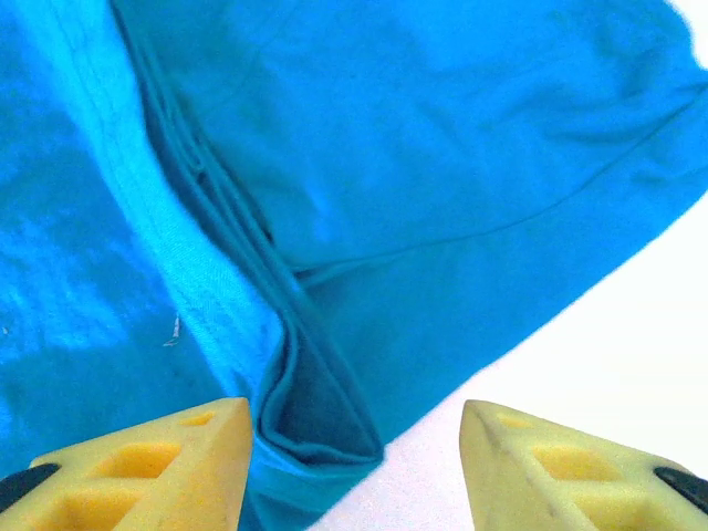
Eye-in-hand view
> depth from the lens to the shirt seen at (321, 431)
Around 13.9 centimetres.
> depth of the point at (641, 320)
Around 20.0 centimetres.
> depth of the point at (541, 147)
Around 18.9 centimetres.
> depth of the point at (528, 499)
Around 6.1 centimetres.
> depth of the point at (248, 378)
Around 13.4 centimetres.
